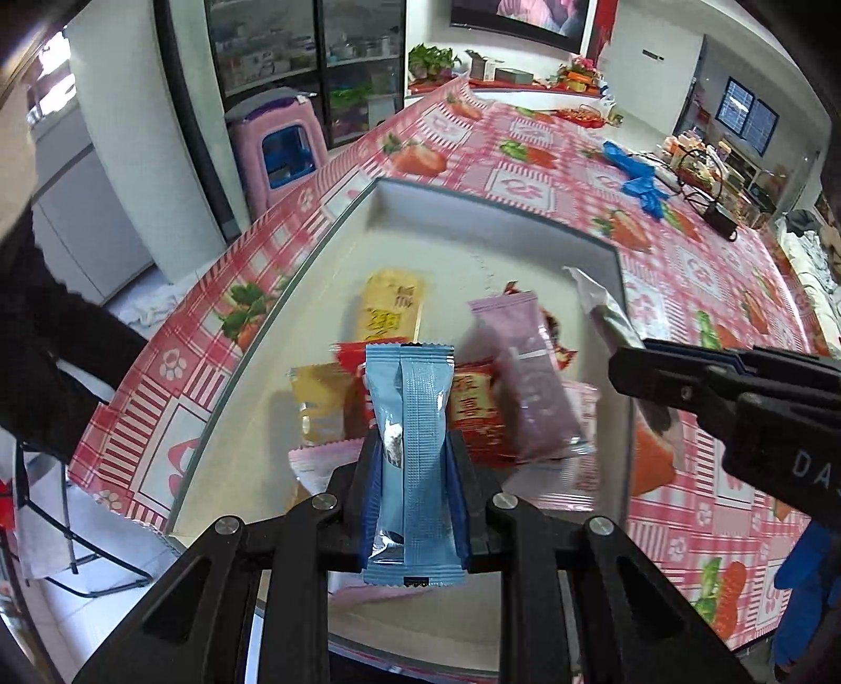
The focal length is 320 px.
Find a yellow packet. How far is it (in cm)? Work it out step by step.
Position in the image: (392, 311)
Opposite edges: (360, 301), (419, 311)
Apparent size = √((419 - 360)² + (311 - 301)²) = 60 px
True size ≈ 3.5 cm
Depth = focal length · true size / apparent size = 320 · 3.5 / 60 = 18.7 cm
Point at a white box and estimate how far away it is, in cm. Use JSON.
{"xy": [463, 211], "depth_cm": 23.3}
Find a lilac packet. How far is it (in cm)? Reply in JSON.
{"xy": [531, 379], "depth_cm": 14.3}
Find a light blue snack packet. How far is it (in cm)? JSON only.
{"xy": [413, 421], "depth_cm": 11.8}
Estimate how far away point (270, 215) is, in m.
0.177
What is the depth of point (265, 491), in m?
0.147
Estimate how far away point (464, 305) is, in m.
0.208
